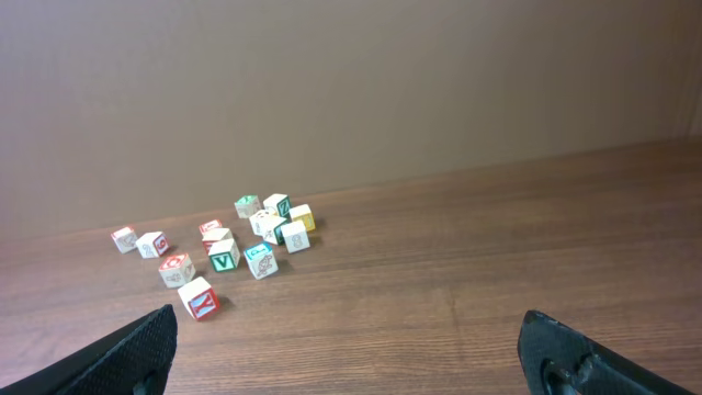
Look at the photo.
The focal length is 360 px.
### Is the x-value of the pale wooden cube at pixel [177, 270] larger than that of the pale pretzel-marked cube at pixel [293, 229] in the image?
no

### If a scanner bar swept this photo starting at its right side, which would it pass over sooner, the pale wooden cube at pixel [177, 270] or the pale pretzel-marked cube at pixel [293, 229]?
the pale pretzel-marked cube

